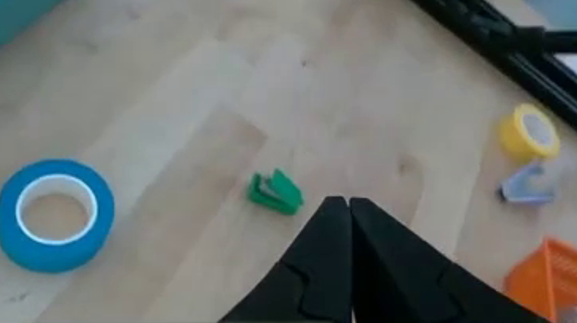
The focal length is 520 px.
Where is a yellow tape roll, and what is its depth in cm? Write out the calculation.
Pixel: (527, 133)
Edge pixels: (512, 112), (544, 159)
Apparent size = √((544 - 512)² + (159 - 112)²) = 57 px
Physical size ≈ 5.8 cm
Distance = focal length · physical size / apparent size = 520 · 5.8 / 57 = 52.9 cm
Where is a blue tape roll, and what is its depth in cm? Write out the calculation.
Pixel: (51, 176)
Edge pixels: (54, 160), (54, 271)
Apparent size = 271 - 160 = 111 px
Physical size ≈ 6.3 cm
Distance = focal length · physical size / apparent size = 520 · 6.3 / 111 = 29.5 cm
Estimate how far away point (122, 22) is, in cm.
40.4
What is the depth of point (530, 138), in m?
0.53
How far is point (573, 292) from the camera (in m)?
0.46
